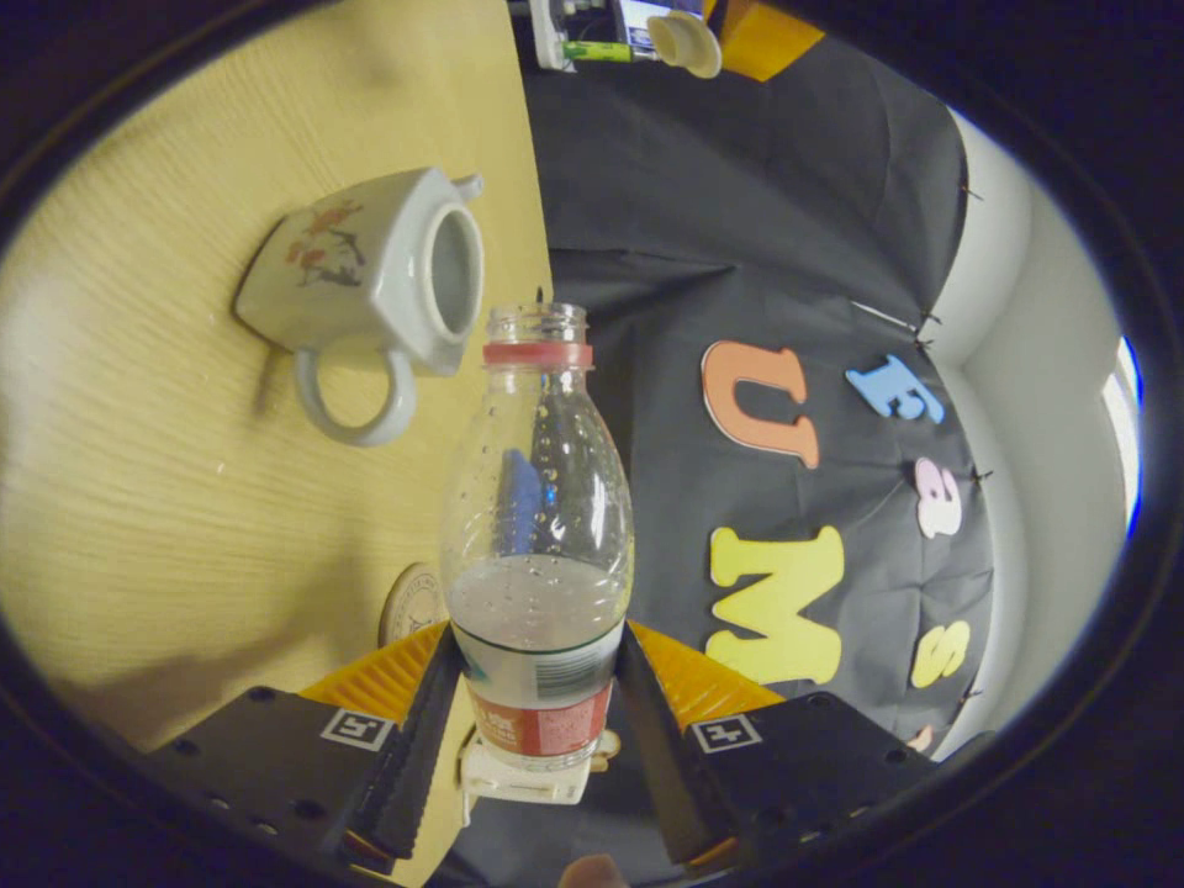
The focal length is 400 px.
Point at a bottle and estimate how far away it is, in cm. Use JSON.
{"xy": [538, 526], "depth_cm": 9.8}
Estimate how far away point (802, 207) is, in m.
0.701
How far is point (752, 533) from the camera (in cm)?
65.3
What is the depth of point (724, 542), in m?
0.645
